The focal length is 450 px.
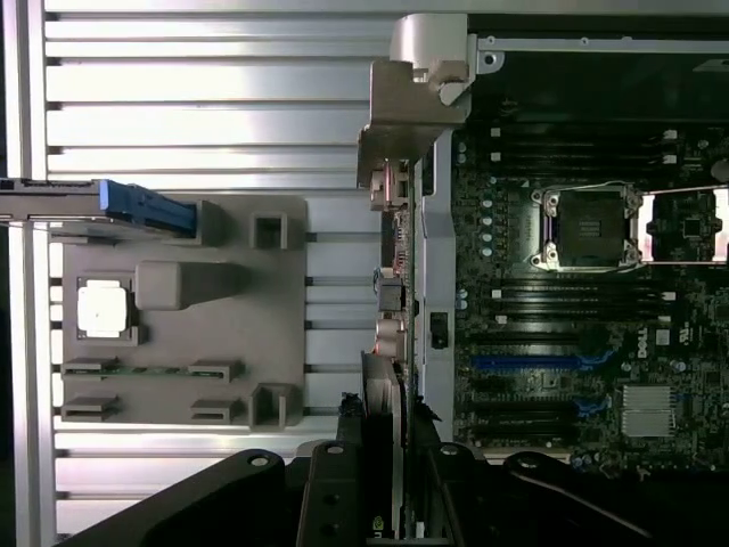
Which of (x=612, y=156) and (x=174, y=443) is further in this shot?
(x=174, y=443)

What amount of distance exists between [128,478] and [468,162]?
0.421 m

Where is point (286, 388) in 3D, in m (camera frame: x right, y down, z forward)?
(-0.068, 0.096, 0.395)

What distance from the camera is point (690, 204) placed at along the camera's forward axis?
386mm

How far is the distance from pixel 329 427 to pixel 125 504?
204 millimetres

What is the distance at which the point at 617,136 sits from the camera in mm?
382

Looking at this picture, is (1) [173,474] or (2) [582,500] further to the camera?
(1) [173,474]

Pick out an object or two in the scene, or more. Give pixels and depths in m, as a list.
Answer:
- green motherboard (570,331): 0.388 m
- small square silver processor chip (103,310): 0.384 m
- gpu (386,392): 0.140 m
- narrow green memory stick (149,370): 0.389 m
- flat grey moulded plastic fixture (171,341): 0.400 m

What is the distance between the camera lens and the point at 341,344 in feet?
1.337

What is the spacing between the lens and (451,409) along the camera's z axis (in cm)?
24.0

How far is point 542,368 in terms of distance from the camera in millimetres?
389

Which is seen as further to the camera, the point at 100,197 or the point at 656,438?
the point at 656,438

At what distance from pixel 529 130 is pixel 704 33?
15.0 centimetres

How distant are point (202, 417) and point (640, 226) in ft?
1.341

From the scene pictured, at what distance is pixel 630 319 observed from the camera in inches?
15.25

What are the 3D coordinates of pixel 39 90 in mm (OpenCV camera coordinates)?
(-294, -171, 402)

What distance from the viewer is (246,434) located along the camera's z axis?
1.343 ft

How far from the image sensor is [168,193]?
1.331 ft
